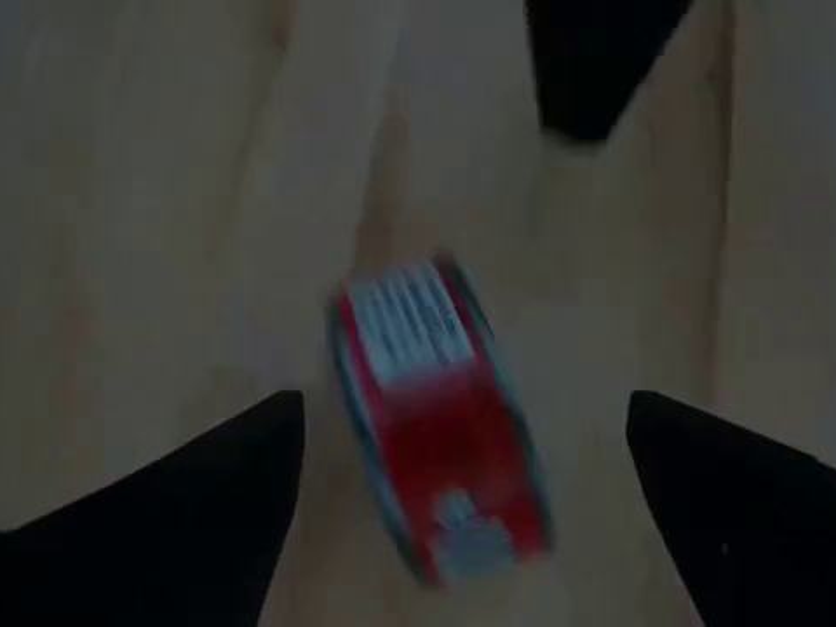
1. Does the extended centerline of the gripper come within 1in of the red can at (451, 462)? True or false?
true
